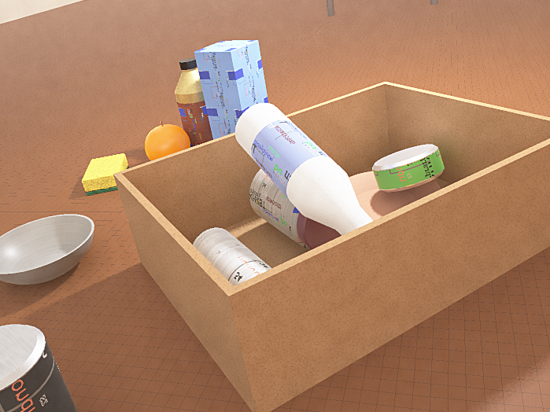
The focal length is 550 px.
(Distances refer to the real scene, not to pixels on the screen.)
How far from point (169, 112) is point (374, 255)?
89.3 cm

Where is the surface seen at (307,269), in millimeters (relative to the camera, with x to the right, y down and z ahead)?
(24, 47, 406)

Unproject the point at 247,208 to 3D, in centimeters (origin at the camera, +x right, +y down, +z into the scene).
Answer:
(-3.6, 0.4, 71.6)

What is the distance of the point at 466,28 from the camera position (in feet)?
5.004

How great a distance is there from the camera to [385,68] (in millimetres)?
1289

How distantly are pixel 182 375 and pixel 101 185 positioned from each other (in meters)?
0.472

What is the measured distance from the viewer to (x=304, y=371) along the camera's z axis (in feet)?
1.450

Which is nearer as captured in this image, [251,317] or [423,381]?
[251,317]

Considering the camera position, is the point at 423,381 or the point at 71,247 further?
the point at 71,247

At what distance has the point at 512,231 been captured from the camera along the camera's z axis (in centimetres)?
52.7

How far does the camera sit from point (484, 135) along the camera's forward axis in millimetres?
642

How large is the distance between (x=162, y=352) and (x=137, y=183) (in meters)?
0.204

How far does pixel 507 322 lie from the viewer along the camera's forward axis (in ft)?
1.581

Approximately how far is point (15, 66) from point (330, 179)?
202.6 cm

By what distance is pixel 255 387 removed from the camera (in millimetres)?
419

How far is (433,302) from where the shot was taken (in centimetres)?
49.9

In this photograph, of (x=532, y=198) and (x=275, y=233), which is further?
(x=275, y=233)
